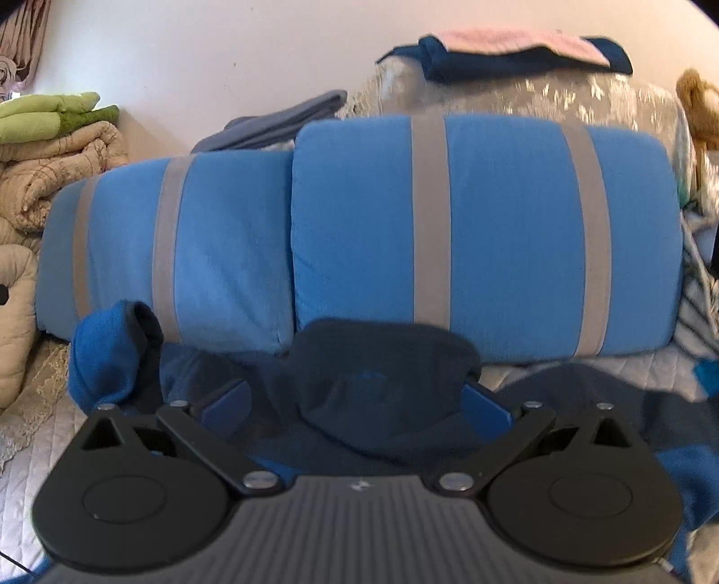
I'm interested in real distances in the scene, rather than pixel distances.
Prompt: how far between the spot at (184, 322) and the spot at (141, 146)
Tell me briefly.
Response: They're about 0.658 m apart.

Prompt: Which is farther out, the spot at (222, 543) or the spot at (354, 429)? Tell me briefly.
Response: I'd go with the spot at (354, 429).

Prompt: distance camera the spot at (616, 121)
Tell me briefly.
Response: Looks like 0.374 m.

